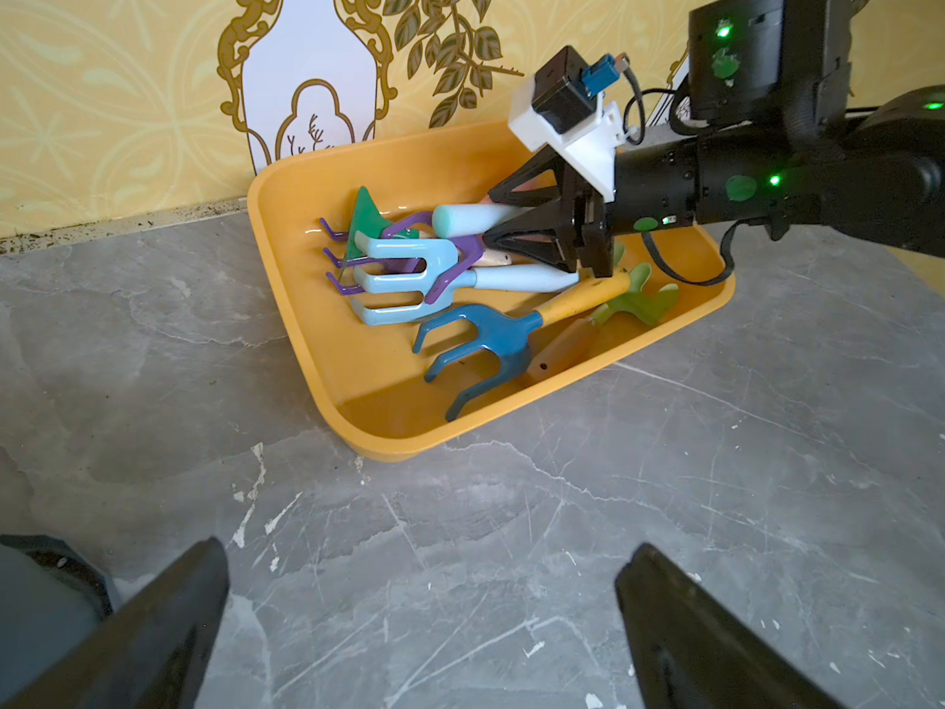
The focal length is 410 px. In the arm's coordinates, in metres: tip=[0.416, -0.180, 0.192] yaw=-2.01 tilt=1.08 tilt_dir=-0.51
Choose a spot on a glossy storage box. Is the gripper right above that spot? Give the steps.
Glossy storage box: pixel (378, 415)
Going straight down, the gripper lands at: (372, 609)
Gap right in the picture ~ -0.003 m
Gap up in the picture ~ 0.115 m
Picture right, in the arm's axes = (cos(yaw), sin(yaw)) = (cos(-2.01), sin(-2.01)) = (-0.425, -0.905)
Picture up, in the arm's axes = (-sin(yaw), cos(yaw)) = (0.905, -0.425)
Move = gap right * picture right + gap up * picture up = -0.003 * (-0.425, -0.905) + 0.115 * (0.905, -0.425) = (0.105, -0.046) m
Goal = tip + move = (0.416, -0.180) + (0.105, -0.046) = (0.521, -0.226) m
Distance to move = sqrt(0.105**2 + (-0.046)**2) = 0.115 m
Lined up (within 0.02 m)? 0.115 >= 0.02, so no
